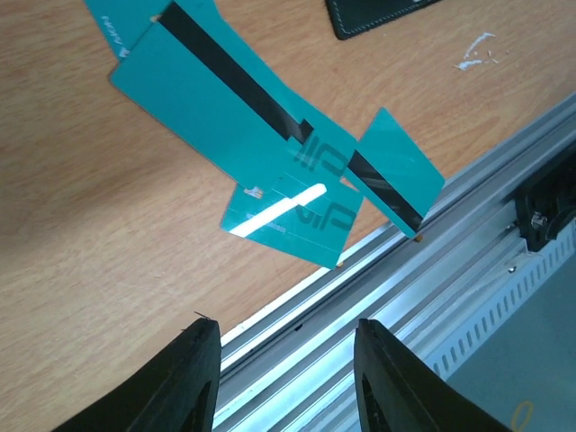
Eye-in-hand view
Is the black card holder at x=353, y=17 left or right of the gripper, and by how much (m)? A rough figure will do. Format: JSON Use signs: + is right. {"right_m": 0.04}
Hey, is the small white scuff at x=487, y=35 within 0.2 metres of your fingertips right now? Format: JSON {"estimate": false}
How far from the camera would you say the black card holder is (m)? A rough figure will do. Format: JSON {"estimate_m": 0.20}
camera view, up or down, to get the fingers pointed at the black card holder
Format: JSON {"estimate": "up"}
